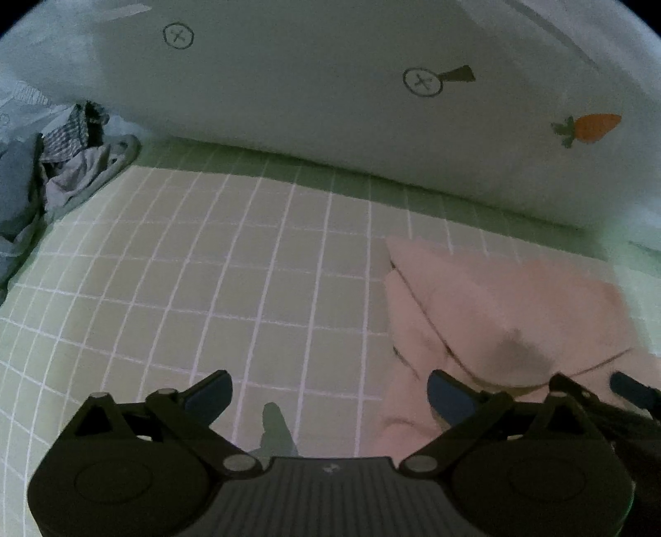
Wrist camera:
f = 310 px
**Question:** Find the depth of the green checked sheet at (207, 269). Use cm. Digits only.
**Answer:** 24.1

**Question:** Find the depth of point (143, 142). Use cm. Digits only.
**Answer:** 34.6

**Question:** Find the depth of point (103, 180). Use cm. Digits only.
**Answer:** 30.2

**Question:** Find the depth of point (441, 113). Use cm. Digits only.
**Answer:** 19.1

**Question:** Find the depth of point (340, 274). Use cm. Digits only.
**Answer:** 24.2

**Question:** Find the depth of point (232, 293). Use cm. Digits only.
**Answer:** 23.0

